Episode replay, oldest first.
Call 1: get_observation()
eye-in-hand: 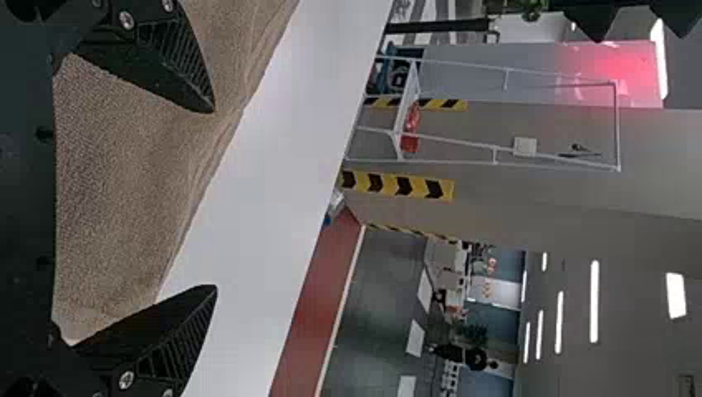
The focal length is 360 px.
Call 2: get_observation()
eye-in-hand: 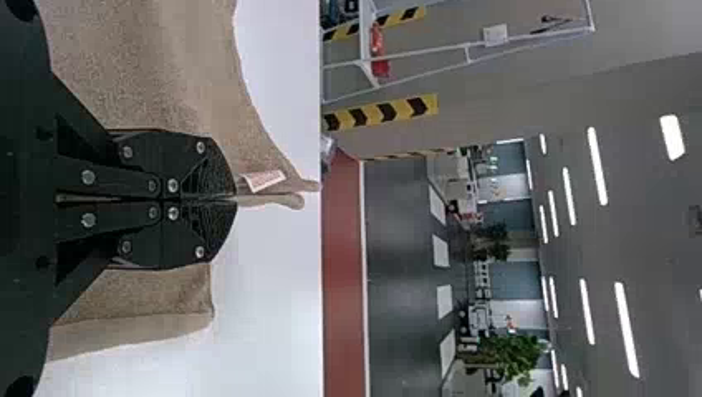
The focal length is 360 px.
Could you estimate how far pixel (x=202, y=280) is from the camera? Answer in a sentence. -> It's about 0.29 m away.
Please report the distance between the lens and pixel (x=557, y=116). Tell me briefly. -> Depth: 2.30 m.
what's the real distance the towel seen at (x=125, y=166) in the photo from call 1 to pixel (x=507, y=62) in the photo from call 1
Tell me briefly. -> About 2.69 m.
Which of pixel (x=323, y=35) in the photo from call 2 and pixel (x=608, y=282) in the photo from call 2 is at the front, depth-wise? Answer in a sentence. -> Pixel (x=323, y=35) in the photo from call 2 sits closer.
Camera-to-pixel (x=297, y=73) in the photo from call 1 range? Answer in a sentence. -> It's 0.41 m away.
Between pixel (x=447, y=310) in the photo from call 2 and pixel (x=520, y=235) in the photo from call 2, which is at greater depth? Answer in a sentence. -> The farther one is pixel (x=520, y=235) in the photo from call 2.
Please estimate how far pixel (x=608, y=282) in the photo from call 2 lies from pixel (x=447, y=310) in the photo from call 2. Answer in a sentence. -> My estimate is 2.82 m.
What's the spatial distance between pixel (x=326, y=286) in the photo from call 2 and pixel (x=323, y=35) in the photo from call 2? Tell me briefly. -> roughly 1.73 m
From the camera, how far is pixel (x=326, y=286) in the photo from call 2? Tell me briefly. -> About 2.40 m.
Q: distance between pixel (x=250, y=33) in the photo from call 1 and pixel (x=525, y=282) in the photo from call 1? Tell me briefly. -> Roughly 13.14 m.
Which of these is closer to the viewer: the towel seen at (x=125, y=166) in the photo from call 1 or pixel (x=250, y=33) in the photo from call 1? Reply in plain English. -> Should be the towel seen at (x=125, y=166) in the photo from call 1.
